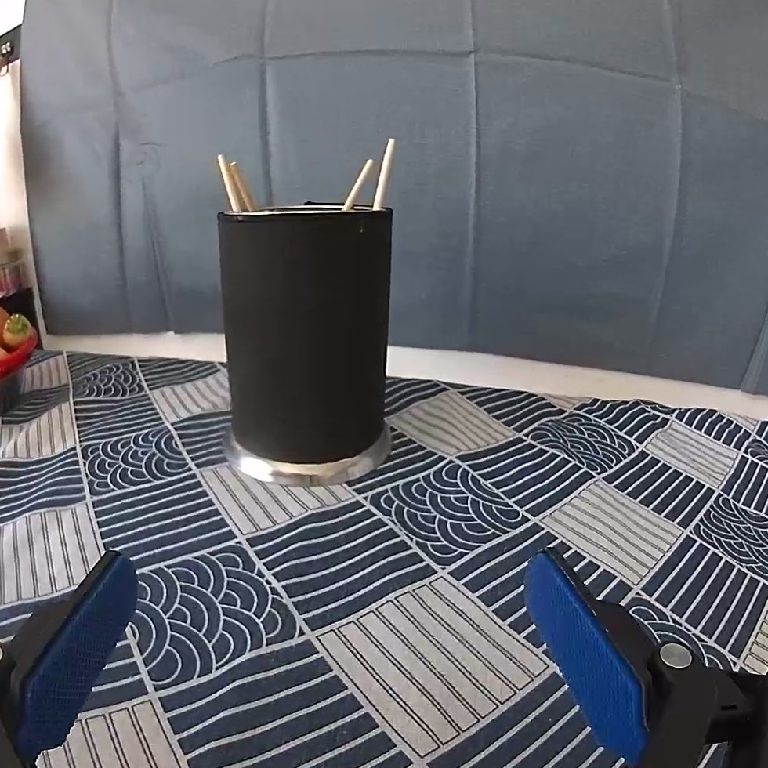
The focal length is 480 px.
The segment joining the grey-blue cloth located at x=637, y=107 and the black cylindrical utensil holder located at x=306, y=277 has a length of 378 mm.
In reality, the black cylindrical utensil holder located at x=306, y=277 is 96 mm wide.
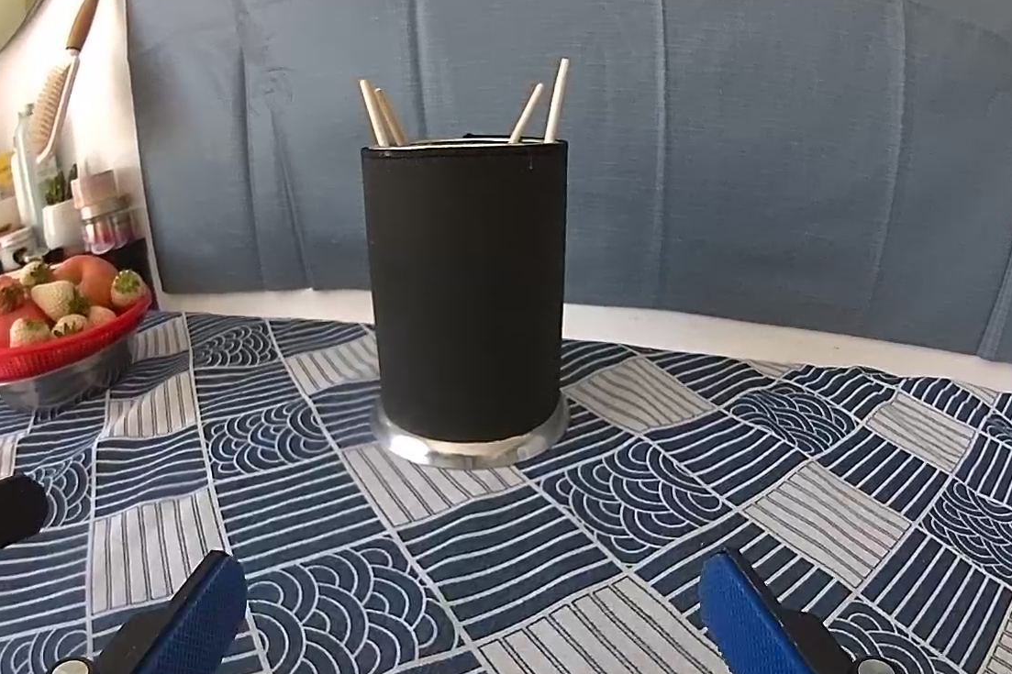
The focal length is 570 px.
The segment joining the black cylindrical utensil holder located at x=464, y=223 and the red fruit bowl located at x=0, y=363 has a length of 336 mm.
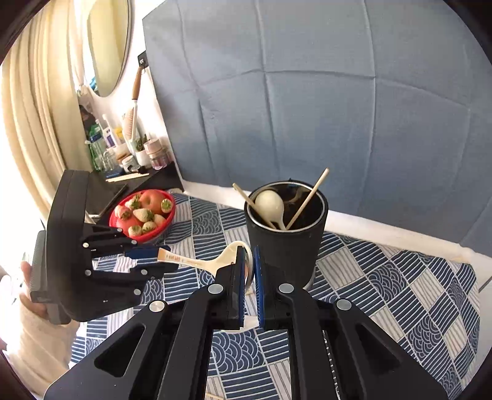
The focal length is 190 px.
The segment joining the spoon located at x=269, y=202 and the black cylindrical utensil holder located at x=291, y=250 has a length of 78 mm.
